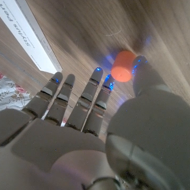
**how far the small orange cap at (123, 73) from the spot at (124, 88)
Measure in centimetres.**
approx 7.1 cm

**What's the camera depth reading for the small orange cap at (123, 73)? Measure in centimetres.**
Roughly 13.8 cm from the viewpoint.

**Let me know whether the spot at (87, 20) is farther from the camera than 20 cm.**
no

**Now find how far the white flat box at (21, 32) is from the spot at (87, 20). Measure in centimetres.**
That's roughly 11.8 cm.

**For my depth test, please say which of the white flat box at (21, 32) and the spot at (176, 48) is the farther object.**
The white flat box at (21, 32) is the more distant one.

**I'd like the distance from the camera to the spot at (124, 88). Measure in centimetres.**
I'd estimate 20.6 cm.

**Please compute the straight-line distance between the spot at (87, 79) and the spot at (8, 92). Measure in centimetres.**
Around 50.6 cm.

